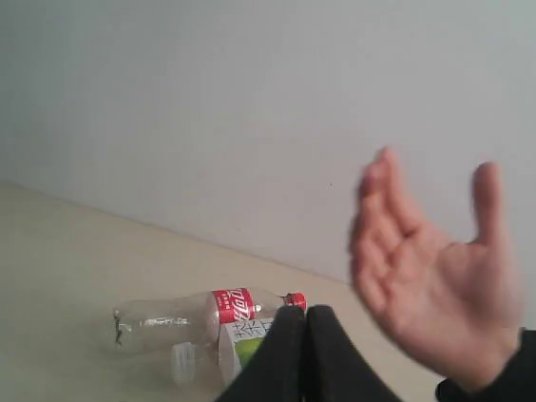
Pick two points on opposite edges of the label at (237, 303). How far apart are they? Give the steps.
Real size ≈ 4.5 cm
Opposite edges: (217, 307), (253, 301)
Size in the image = sqrt((253 - 217)^2 + (307 - 301)^2) = 36 px
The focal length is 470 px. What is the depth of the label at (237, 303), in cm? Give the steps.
Distance from the camera = focal length * real size / size in the image = 470 * 4.5 / 36 = 58.8 cm
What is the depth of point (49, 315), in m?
0.598
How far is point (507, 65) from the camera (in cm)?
60.1
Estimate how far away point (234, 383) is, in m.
0.081
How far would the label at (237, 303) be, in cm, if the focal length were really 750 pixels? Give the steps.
Distance from the camera = focal length * real size / size in the image = 750 * 4.5 / 36 = 93.8 cm
